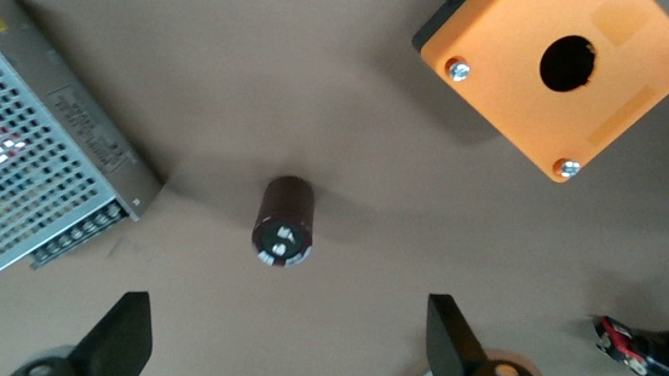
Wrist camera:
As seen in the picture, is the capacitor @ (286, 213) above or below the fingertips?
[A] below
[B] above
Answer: B
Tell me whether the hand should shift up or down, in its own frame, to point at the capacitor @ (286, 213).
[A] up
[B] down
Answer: A
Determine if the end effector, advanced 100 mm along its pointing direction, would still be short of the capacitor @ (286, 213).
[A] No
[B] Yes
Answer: A
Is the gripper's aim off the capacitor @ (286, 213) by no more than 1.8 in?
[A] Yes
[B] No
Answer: A
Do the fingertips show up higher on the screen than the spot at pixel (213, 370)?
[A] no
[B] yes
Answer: B
